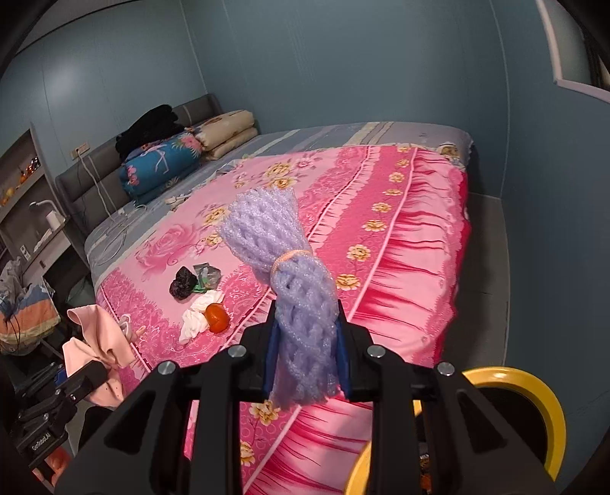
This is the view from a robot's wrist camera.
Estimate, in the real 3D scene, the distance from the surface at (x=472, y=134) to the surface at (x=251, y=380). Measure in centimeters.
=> 166.0 cm
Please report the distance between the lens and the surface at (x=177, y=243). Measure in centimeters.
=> 75.1 cm
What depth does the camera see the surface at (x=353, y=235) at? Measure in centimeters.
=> 53.0 cm
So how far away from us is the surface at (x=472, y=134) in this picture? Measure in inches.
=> 42.7 in
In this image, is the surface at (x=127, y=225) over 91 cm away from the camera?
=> Yes
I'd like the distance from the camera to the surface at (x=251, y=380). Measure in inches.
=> 2.6 in
